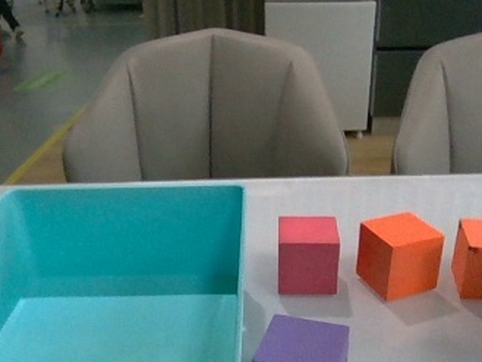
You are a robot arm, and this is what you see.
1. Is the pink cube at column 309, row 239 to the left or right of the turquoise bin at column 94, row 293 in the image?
right
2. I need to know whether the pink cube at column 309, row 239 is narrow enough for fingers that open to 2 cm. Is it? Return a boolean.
false
